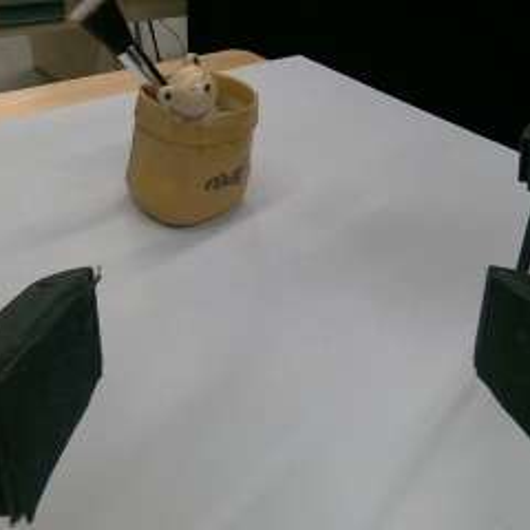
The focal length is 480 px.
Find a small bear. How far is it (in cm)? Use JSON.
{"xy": [188, 96], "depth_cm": 25.5}
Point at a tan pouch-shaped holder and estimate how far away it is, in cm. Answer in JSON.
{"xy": [191, 157], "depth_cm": 28.7}
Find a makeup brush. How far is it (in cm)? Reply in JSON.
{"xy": [120, 40], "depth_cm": 26.9}
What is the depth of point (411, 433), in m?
0.23
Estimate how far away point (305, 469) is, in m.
0.20
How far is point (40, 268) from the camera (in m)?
0.28
